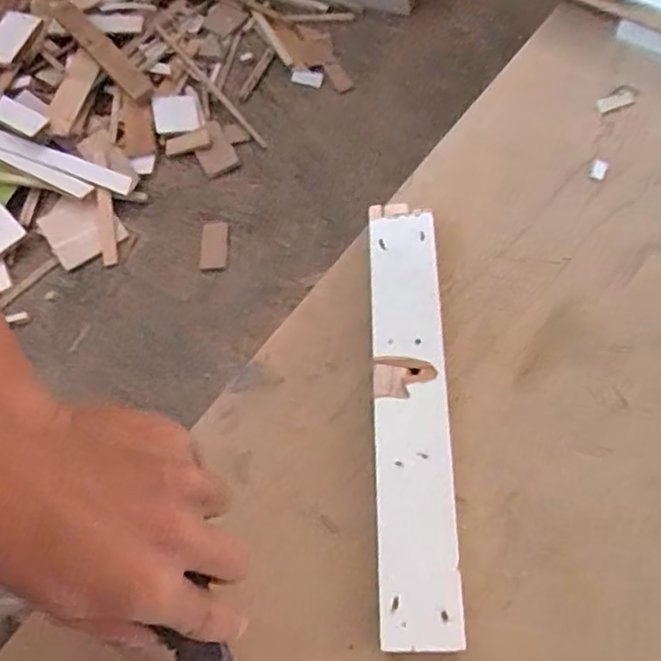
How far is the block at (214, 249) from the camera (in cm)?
138.4
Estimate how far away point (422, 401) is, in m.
0.377
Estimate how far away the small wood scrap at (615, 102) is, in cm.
50.2
